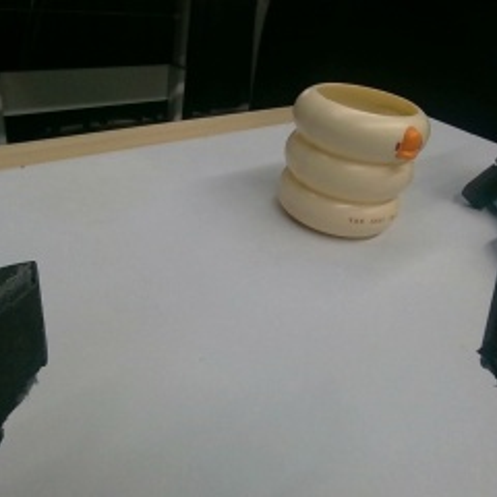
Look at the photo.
Operator: how wide the cream holder at [359, 137] is?
a) 14 centimetres
b) 10 centimetres
c) 22 centimetres
Robot: b)
Operator: What depth would a depth sensor at the camera report for the cream holder at [359, 137]?
a) 47 centimetres
b) 31 centimetres
Robot: b)
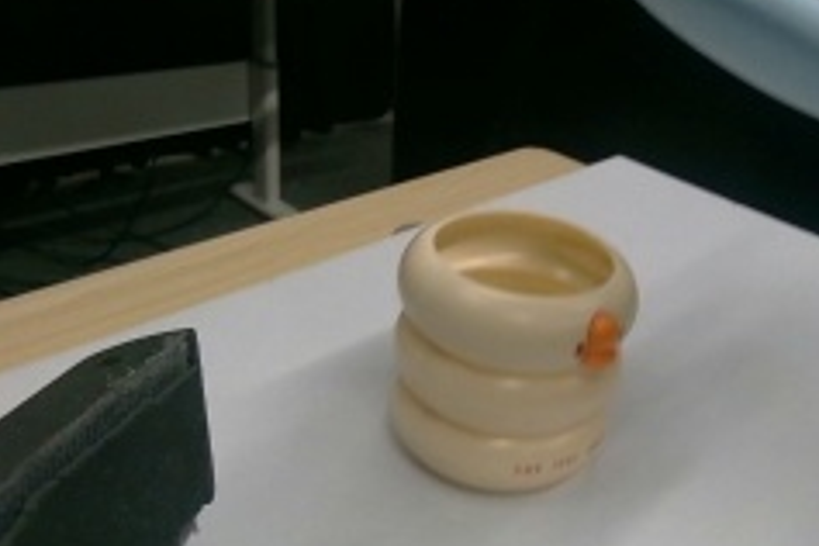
Operator: What depth would a depth sensor at the camera report for the cream holder?
a) 14 centimetres
b) 28 centimetres
Robot: b)
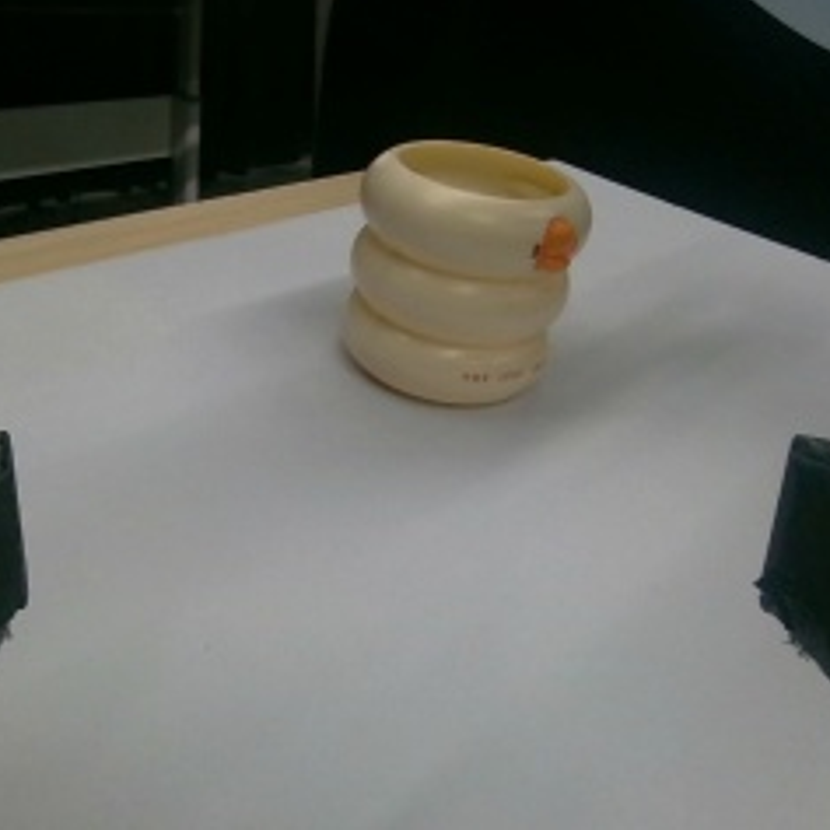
Operator: What depth would a depth sensor at the camera report for the cream holder at [471, 236]?
a) 17 centimetres
b) 30 centimetres
c) 10 centimetres
Robot: b)
